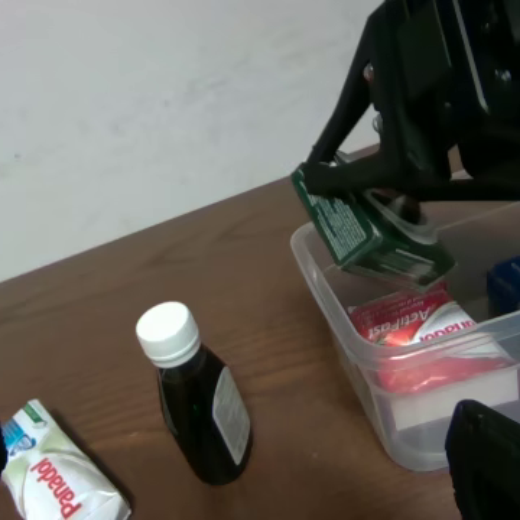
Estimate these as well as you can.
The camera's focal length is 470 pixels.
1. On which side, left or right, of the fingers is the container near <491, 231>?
Right, no doubt.
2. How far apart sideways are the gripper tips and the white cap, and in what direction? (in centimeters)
Estimate: 2.3 centimetres left.
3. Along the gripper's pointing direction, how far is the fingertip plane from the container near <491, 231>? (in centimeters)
22.5 centimetres or so.
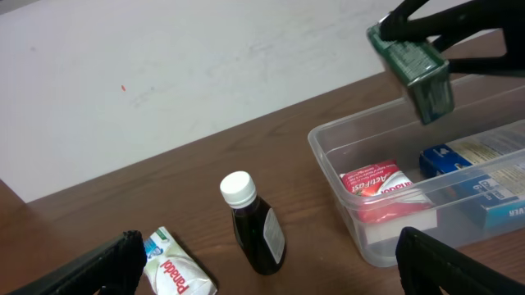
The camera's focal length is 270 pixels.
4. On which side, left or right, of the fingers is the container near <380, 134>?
Right, no doubt.
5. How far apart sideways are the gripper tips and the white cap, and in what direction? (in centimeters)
Estimate: 2.3 centimetres left.
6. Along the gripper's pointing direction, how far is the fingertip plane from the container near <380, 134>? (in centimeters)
21.8 centimetres or so.
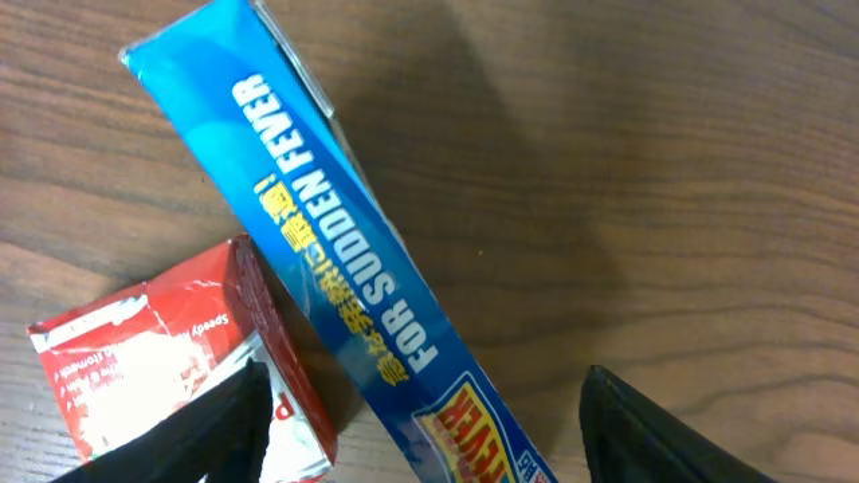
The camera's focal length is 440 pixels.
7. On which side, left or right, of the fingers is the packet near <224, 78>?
Left, no doubt.
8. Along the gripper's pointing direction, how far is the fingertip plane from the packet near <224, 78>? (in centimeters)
0.8 centimetres or so.
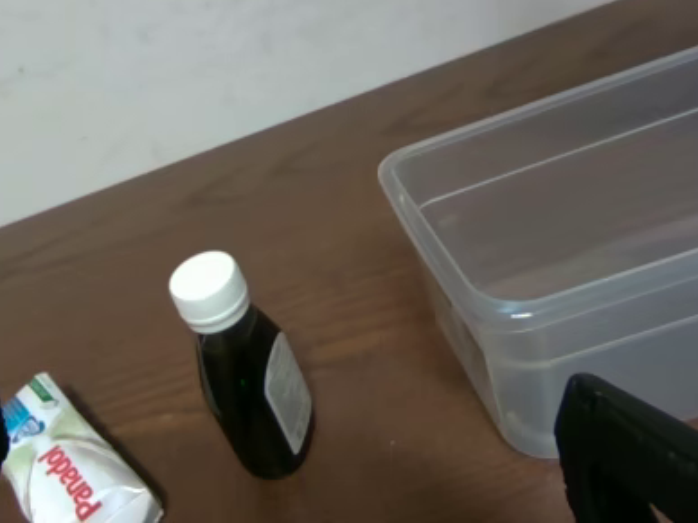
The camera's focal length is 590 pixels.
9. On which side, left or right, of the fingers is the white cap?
Left, no doubt.
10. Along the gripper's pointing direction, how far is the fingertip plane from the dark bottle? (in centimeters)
12.0 centimetres or so.
